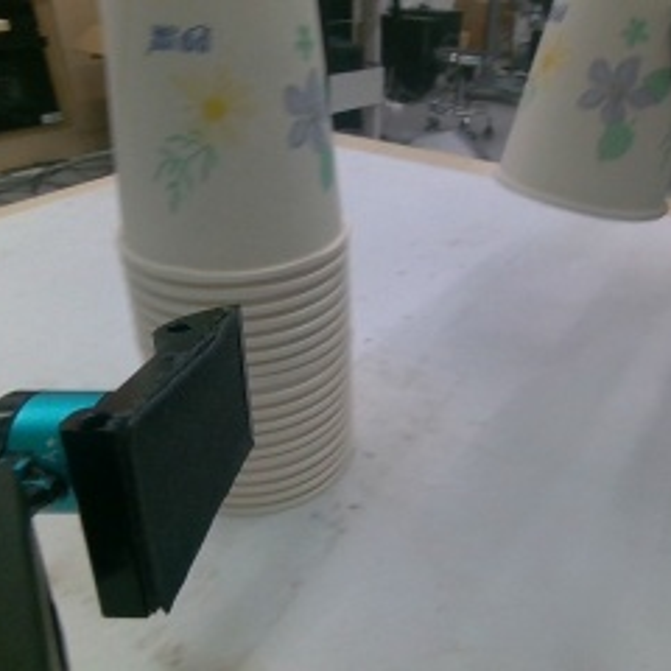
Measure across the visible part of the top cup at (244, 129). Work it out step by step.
Actual span ~ 5.6 cm
Edges: (116, 141), (327, 122)
Apparent span = sqrt((327 - 116)**2 + (141 - 122)**2) = 212 px
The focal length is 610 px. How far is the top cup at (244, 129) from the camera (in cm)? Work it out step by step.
Depth = focal length * actual span / apparent span = 610 * 5.6 / 212 = 16.1 cm
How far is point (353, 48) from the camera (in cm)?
280.7
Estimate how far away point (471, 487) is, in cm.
23.3
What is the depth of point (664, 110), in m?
0.205
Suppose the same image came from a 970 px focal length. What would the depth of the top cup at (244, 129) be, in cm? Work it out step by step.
Depth = focal length * actual span / apparent span = 970 * 5.6 / 212 = 25.6 cm
